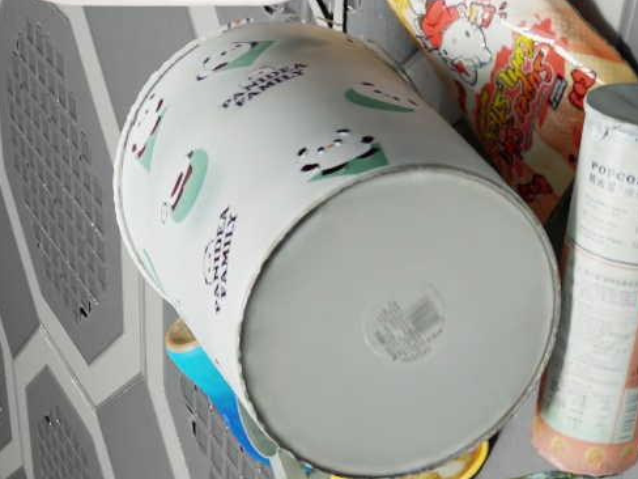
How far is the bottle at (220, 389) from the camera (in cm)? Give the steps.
Edge pixels: (170, 326), (272, 464)
Real span ≈ 15.6 cm
Span in pixels = √((272 − 170)² + (464 − 326)²) = 172 px
Focal length ≈ 1200 px
Distance from the camera = focal length × real span ÷ span in pixels = 1200 × 15.6 ÷ 172 = 108.8 cm
